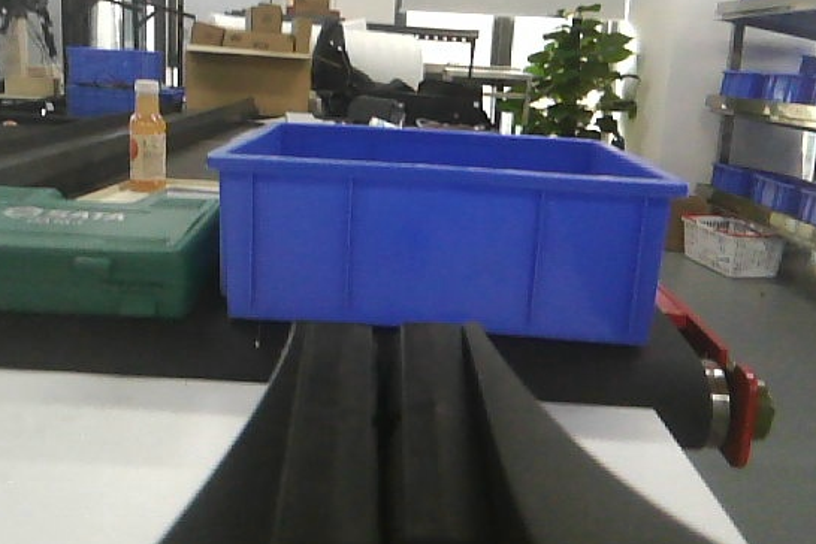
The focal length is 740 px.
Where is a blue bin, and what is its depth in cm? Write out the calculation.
Pixel: (384, 227)
Edge pixels: (222, 215), (660, 245)
Apparent size = sqrt((660 - 222)^2 + (245 - 215)^2) = 439 px
Real size ≈ 44.1 cm
Distance from the camera = focal length * real size / apparent size = 740 * 44.1 / 439 = 74.3 cm
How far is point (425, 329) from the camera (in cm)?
11.5
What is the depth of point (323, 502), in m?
0.08
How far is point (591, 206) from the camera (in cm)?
73.1
